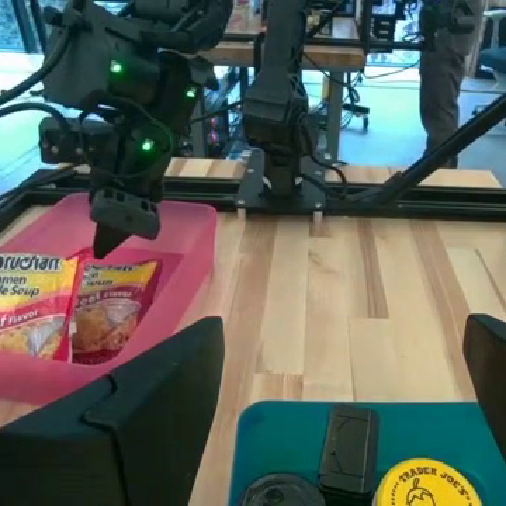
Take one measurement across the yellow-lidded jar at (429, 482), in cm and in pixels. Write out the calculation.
Physical span ≈ 4.1 cm
Opposite edges: (381, 482), (468, 482)
Apparent span = 468 - 381 = 87 px
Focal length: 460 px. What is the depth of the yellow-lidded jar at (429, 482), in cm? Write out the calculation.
Depth = focal length × physical span / apparent span = 460 × 4.1 / 87 = 21.7 cm
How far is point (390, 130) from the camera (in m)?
3.261
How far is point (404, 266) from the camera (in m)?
0.557
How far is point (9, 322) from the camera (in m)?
0.342
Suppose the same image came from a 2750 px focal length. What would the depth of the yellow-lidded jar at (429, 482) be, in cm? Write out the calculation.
Depth = focal length × physical span / apparent span = 2750 × 4.1 / 87 = 129.6 cm
